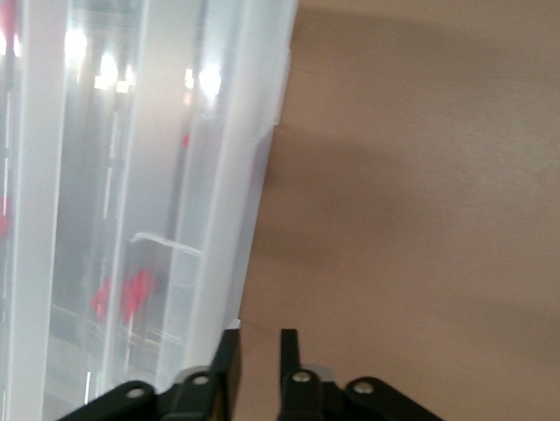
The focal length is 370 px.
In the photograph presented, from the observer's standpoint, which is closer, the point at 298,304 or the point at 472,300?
the point at 472,300

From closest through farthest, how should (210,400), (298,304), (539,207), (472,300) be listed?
(210,400) → (539,207) → (472,300) → (298,304)

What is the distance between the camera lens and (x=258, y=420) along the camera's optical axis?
0.37 meters

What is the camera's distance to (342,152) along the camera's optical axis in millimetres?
305

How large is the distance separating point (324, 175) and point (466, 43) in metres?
0.14

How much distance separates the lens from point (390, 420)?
0.09 metres

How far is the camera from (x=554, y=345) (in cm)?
28.3

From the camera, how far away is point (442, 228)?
0.29 metres

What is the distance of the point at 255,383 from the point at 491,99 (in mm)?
329

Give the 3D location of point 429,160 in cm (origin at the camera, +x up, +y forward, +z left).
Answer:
(3.9, 28.8, -11.8)

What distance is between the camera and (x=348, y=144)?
30.3cm

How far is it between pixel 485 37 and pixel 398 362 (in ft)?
0.89

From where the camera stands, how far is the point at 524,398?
0.969 feet

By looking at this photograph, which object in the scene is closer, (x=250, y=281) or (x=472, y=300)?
(x=472, y=300)

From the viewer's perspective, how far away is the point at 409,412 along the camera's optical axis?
9.6 centimetres

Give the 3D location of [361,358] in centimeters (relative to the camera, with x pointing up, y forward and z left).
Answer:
(-13.5, 32.9, -7.5)

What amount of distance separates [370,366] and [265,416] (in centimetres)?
12.6

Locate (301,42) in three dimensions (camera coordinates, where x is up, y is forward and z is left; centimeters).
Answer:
(13.7, 30.0, -1.7)

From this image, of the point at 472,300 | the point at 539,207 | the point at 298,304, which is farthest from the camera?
the point at 298,304

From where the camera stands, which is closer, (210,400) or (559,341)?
(210,400)

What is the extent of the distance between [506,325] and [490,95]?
0.596ft

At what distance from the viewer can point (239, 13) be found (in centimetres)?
26.7

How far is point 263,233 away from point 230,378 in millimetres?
209
